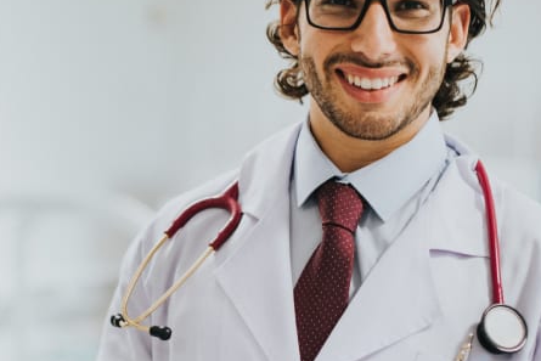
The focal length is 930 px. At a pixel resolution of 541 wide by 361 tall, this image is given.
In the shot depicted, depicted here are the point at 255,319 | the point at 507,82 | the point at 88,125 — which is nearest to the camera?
the point at 255,319

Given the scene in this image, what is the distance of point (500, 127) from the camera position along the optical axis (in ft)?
13.2

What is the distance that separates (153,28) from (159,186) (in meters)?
0.59

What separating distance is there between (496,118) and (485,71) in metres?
0.28

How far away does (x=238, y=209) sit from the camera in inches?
43.2

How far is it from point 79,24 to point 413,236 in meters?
2.21

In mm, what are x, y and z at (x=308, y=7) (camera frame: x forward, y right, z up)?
(1018, 41, 190)

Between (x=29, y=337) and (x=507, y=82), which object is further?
(x=507, y=82)

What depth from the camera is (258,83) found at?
3.24 meters

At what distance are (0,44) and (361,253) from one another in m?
2.06

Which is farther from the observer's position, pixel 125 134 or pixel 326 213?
pixel 125 134

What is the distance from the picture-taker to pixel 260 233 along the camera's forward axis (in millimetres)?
1069

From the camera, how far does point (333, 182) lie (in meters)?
1.07

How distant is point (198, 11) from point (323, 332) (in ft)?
7.44

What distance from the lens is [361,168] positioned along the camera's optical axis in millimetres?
1069

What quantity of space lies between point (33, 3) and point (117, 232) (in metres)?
0.82

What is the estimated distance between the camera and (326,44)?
3.27ft

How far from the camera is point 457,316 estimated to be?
0.97 meters

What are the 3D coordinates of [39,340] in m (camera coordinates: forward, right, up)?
(2.42, -0.60, -0.42)

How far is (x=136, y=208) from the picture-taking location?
2.37 meters

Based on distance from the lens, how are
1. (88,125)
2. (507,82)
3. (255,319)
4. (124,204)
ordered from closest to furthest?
(255,319), (124,204), (88,125), (507,82)

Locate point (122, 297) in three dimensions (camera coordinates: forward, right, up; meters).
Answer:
(1.10, -0.18, -0.14)

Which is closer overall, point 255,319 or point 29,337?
point 255,319
